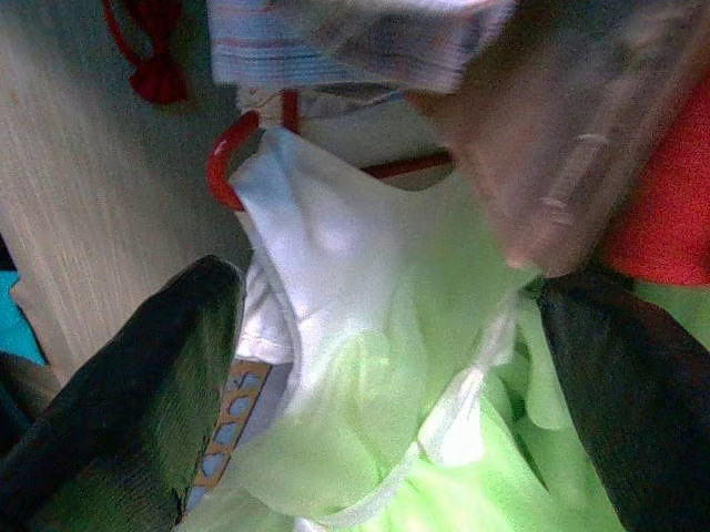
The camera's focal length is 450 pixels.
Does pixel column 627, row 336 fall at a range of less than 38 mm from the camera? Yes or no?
no
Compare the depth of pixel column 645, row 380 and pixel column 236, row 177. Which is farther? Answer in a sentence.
Pixel column 236, row 177 is further.
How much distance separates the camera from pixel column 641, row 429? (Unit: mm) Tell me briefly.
Somewhere near 67 mm.
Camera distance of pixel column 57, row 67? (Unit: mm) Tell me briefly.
Approximately 358 mm.
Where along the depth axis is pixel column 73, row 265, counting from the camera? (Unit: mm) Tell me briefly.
Depth: 428 mm.
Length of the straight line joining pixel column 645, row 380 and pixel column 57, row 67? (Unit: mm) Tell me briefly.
Just about 437 mm.
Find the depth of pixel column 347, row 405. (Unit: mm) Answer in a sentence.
I'd say 208 mm.
